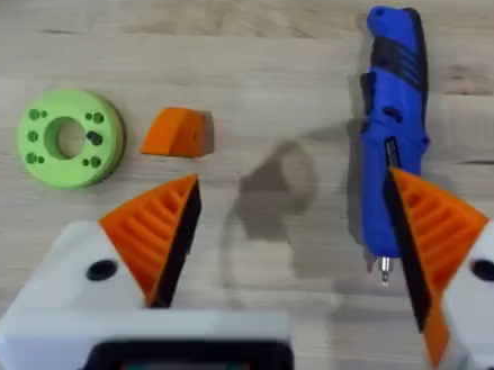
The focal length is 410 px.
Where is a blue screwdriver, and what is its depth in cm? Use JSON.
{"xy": [392, 134], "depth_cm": 32.6}
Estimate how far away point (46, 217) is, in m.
0.379
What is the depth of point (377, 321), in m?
0.366
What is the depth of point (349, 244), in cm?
36.8
